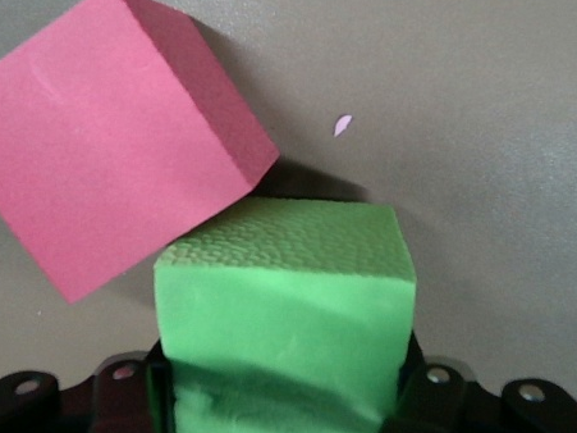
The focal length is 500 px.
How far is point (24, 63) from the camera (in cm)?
11.8
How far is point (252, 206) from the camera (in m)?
0.15
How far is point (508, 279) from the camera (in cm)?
18.9
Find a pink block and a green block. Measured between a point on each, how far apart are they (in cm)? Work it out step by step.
Pink block: at (109, 136), depth ≈ 12.0 cm
Green block: at (285, 300), depth ≈ 11.2 cm
Difference across the image ≈ 5.7 cm
Depth difference = 12.0 - 11.2 = 0.8 cm
Straight-line distance = sqrt(difference across the image^2 + depth difference^2) = sqrt(5.7^2 + 0.8^2) = 5.8 cm
